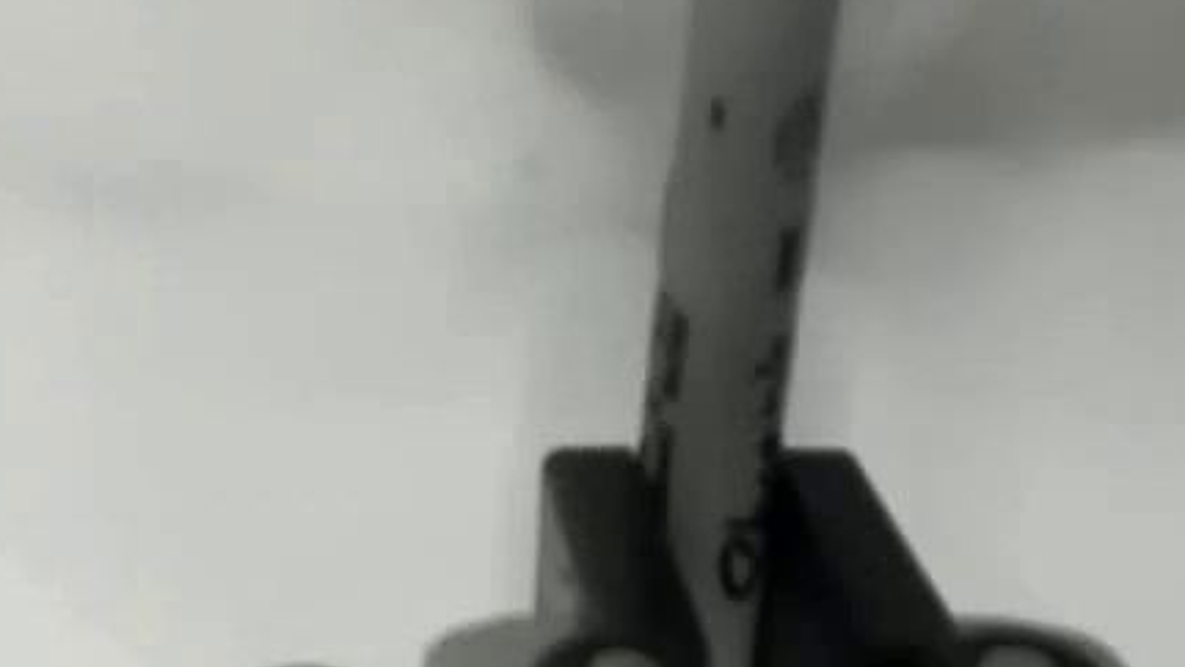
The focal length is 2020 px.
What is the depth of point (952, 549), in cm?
22.0
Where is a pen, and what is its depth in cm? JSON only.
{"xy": [759, 136], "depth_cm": 15.7}
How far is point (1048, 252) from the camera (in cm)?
20.1
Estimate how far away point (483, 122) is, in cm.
20.8
